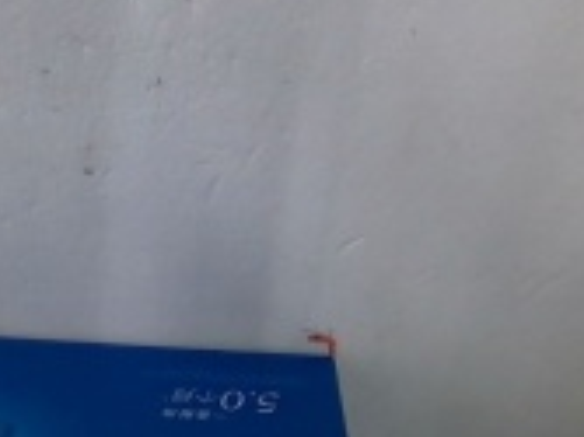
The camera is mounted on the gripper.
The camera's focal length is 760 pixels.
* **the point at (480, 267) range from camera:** 24.0 cm
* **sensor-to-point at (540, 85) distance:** 22.2 cm
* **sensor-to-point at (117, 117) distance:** 21.7 cm
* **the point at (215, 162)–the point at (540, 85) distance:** 9.4 cm
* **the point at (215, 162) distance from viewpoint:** 22.3 cm
